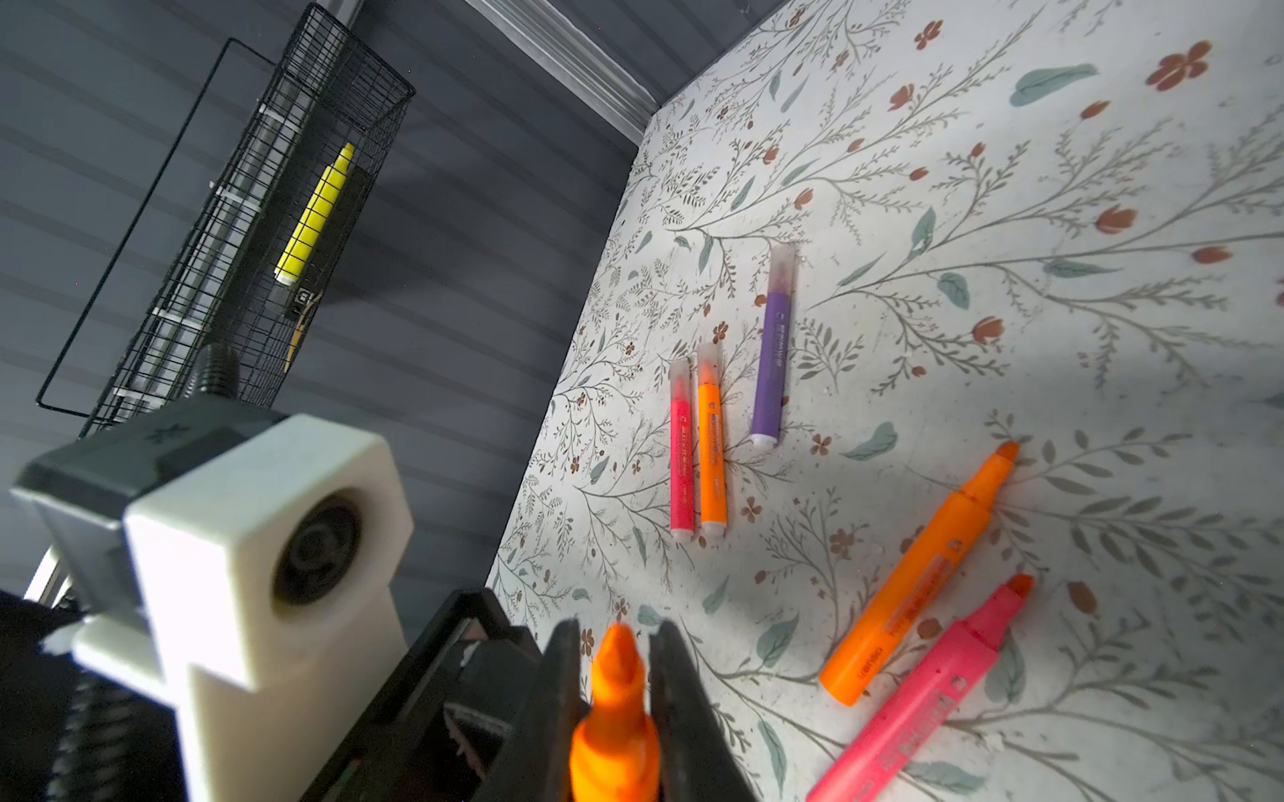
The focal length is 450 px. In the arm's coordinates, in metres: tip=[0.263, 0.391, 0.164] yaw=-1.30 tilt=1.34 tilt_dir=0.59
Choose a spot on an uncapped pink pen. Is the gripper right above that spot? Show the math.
Uncapped pink pen: pixel (923, 694)
Going straight down, the gripper lands at: (625, 650)
Offset right in the image ~ -0.002 m
Offset up in the image ~ 0.006 m (measured in the arm's xy plane; from this camera angle, the point appears below the landing spot)
Image right, in the arm's axes = (cos(yaw), sin(yaw)) = (cos(-1.30), sin(-1.30)) = (0.267, -0.964)
Image up, in the arm's axes = (-sin(yaw), cos(yaw)) = (0.964, 0.267)
Move = offset right * image right + offset up * image up = -0.002 * (0.267, -0.964) + 0.006 * (0.964, 0.267) = (0.005, 0.004) m
Target = tip + move = (0.263, 0.391) + (0.005, 0.004) = (0.268, 0.395) m
Distance to move = sqrt(0.005**2 + 0.004**2) = 0.006 m
Lined up (within 0.02 m)? 0.006 < 0.02, so yes
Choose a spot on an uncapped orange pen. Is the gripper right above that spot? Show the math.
Uncapped orange pen: pixel (917, 577)
Going straight down, the gripper lands at: (625, 650)
Offset right in the image ~ 0.012 m
Offset up in the image ~ 0.041 m
Image right, in the arm's axes = (cos(yaw), sin(yaw)) = (cos(-1.30), sin(-1.30)) = (0.267, -0.964)
Image up, in the arm's axes = (-sin(yaw), cos(yaw)) = (0.964, 0.267)
Move = offset right * image right + offset up * image up = 0.012 * (0.267, -0.964) + 0.041 * (0.964, 0.267) = (0.043, -0.001) m
Target = tip + move = (0.263, 0.391) + (0.043, -0.001) = (0.306, 0.390) m
Distance to move = sqrt(0.043**2 + (-0.001)**2) = 0.043 m
Lined up (within 0.02 m)? 0.043 >= 0.02, so no
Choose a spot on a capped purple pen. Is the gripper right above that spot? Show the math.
Capped purple pen: pixel (771, 355)
Going straight down, the gripper lands at: (625, 650)
Offset right in the image ~ -0.018 m (measured in the arm's xy plane; from this camera angle, the point appears right of the landing spot)
Offset up in the image ~ 0.176 m
Image right, in the arm's axes = (cos(yaw), sin(yaw)) = (cos(-1.30), sin(-1.30)) = (0.267, -0.964)
Image up, in the arm's axes = (-sin(yaw), cos(yaw)) = (0.964, 0.267)
Move = offset right * image right + offset up * image up = -0.018 * (0.267, -0.964) + 0.176 * (0.964, 0.267) = (0.165, 0.064) m
Target = tip + move = (0.263, 0.391) + (0.165, 0.064) = (0.428, 0.455) m
Distance to move = sqrt(0.165**2 + 0.064**2) = 0.177 m
Lined up (within 0.02 m)? 0.177 >= 0.02, so no
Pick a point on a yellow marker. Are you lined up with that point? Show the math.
Yellow marker: pixel (316, 216)
Going straight down, the gripper lands at: (625, 650)
Offset right in the image ~ -0.221 m
Offset up in the image ~ 0.321 m
Image right, in the arm's axes = (cos(yaw), sin(yaw)) = (cos(-1.30), sin(-1.30)) = (0.267, -0.964)
Image up, in the arm's axes = (-sin(yaw), cos(yaw)) = (0.964, 0.267)
Move = offset right * image right + offset up * image up = -0.221 * (0.267, -0.964) + 0.321 * (0.964, 0.267) = (0.250, 0.299) m
Target = tip + move = (0.263, 0.391) + (0.250, 0.299) = (0.513, 0.690) m
Distance to move = sqrt(0.250**2 + 0.299**2) = 0.390 m
Lined up (within 0.02 m)? 0.390 >= 0.02, so no
